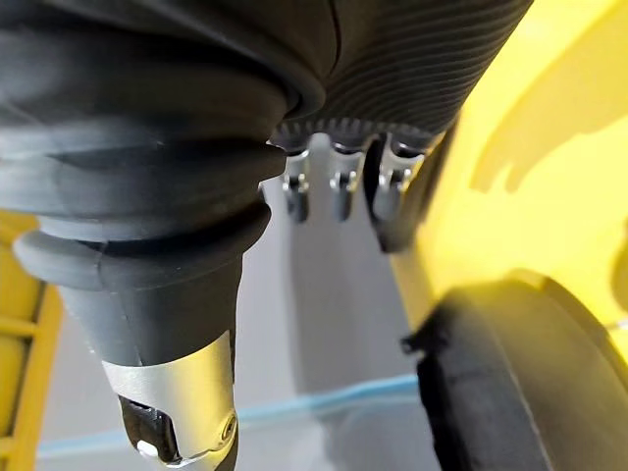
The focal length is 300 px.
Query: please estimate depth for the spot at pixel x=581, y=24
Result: 5.4 inches
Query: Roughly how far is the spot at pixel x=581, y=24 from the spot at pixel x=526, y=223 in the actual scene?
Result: 3.9 inches
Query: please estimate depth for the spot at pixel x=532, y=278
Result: 7.1 inches
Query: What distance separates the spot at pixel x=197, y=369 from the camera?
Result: 2.9 inches
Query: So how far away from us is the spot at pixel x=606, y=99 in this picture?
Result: 5.2 inches
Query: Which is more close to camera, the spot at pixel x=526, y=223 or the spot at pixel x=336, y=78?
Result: the spot at pixel x=336, y=78
